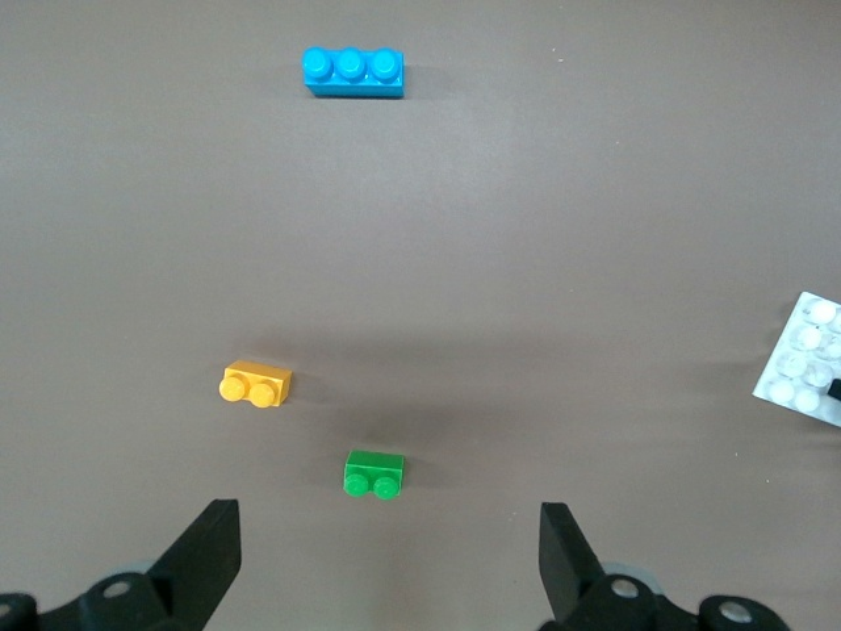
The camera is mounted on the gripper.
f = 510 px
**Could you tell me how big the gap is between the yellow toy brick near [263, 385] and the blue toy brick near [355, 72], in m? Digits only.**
0.286

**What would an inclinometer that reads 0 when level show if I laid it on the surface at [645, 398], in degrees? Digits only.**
0

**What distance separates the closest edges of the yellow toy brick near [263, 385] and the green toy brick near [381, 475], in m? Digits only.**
0.095

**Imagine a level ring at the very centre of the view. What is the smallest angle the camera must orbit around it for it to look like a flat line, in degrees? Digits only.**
80

